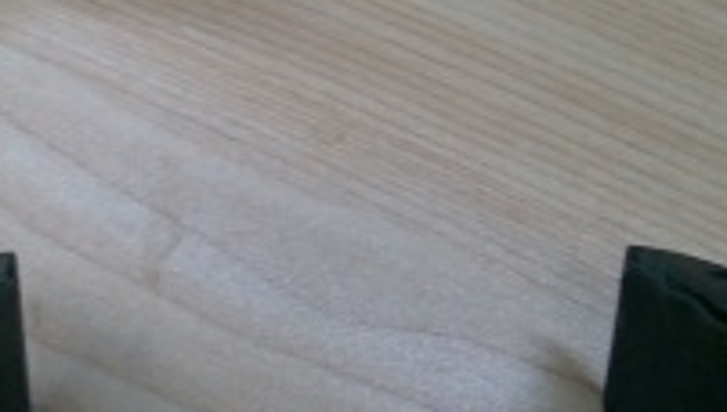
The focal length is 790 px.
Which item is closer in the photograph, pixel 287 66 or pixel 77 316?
pixel 77 316

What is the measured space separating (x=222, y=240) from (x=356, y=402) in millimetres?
31

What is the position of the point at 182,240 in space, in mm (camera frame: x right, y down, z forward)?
(-27, 5, 113)

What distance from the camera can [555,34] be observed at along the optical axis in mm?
144

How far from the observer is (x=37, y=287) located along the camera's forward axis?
0.106 m

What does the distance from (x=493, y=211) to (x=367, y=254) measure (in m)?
0.021

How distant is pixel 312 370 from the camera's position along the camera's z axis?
0.344 feet

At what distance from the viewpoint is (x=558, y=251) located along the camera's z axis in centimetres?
12.0

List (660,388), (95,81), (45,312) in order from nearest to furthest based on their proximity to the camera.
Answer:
(660,388)
(45,312)
(95,81)

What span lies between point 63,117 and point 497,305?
7.3cm

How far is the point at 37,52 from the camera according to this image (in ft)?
0.422

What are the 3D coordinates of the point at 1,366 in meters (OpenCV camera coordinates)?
(-0.037, 0.017, 0.076)

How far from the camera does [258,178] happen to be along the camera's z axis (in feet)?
0.394

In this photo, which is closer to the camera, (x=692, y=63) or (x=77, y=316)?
(x=77, y=316)

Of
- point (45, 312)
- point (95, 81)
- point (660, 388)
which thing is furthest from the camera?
point (95, 81)

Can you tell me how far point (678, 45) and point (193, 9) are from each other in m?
0.084

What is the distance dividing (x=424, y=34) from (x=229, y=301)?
61 millimetres

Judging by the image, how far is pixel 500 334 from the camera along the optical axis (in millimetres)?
111

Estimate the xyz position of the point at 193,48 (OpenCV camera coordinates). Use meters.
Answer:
(-0.029, -0.027, 0.133)

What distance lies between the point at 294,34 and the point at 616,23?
5.7 centimetres

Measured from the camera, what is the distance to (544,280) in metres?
0.117

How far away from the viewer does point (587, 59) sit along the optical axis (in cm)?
14.1

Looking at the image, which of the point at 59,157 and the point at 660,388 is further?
the point at 59,157
